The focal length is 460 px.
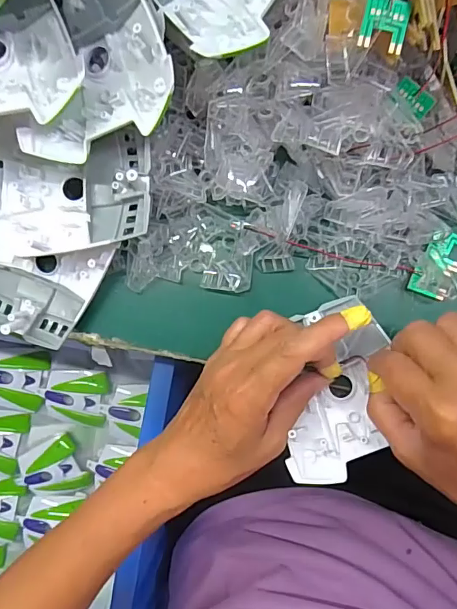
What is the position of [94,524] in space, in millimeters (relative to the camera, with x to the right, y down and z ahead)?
(-83, 137, 284)

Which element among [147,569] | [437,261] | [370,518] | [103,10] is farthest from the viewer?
[147,569]

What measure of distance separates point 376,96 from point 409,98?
0.068 ft

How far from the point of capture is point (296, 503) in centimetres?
42.4

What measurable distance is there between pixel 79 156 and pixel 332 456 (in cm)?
25.1

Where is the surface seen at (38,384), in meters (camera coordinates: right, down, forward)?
(-0.283, 0.119, 0.689)

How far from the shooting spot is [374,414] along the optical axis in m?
0.28

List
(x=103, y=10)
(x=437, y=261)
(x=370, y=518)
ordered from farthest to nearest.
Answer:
1. (x=370, y=518)
2. (x=437, y=261)
3. (x=103, y=10)

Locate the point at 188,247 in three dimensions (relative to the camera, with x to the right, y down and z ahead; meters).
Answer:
(-0.028, -0.040, 0.323)

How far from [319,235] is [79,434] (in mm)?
548

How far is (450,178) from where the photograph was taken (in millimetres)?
305

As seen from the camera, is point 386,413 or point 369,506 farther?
point 369,506

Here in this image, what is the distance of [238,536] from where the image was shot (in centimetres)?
38.1

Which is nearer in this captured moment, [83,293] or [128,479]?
[128,479]

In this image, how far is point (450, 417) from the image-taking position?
0.22 meters

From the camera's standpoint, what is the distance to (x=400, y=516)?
38.8 centimetres

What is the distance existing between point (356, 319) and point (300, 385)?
2.69 inches

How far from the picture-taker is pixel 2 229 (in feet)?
1.01

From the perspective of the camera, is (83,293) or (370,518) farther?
(370,518)

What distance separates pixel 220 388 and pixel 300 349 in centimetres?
5.4

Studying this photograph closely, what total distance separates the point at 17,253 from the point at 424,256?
0.27 metres

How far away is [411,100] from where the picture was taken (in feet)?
0.92

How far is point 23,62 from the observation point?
274 millimetres
